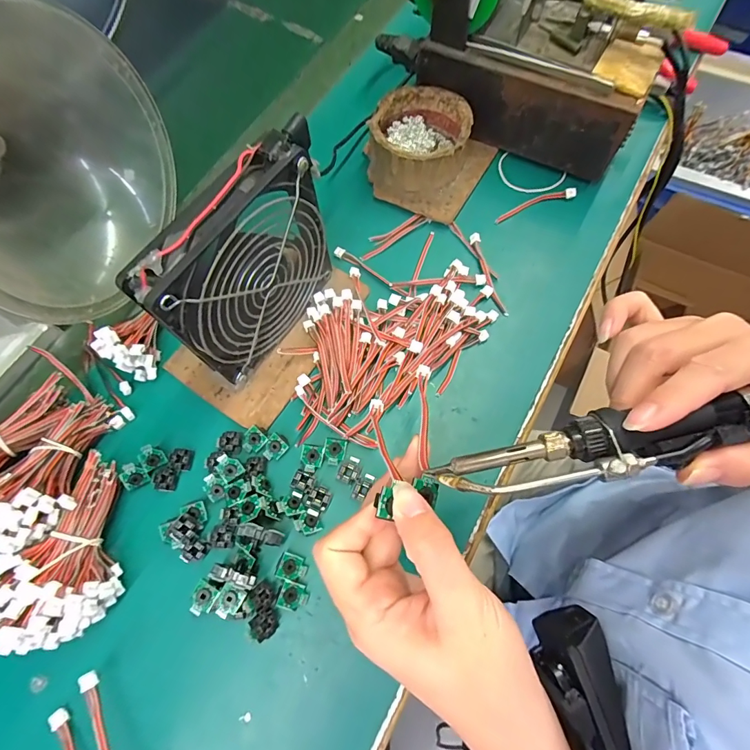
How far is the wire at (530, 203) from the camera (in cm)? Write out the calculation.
Opposite edges: (496, 219), (577, 191)
True size ≈ 7.4 cm
Apparent size = sqrt((577 - 496)^2 + (219 - 191)^2) = 86 px
Focal length ≈ 400 px
Depth = focal length * true size / apparent size = 400 * 7.4 / 86 = 34.4 cm
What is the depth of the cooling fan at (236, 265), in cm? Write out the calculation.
Opposite edges: (129, 298), (307, 120)
True size ≈ 16.3 cm
Apparent size = sqrt((307 - 129)^2 + (298 - 120)^2) = 252 px
Depth = focal length * true size / apparent size = 400 * 16.3 / 252 = 25.9 cm
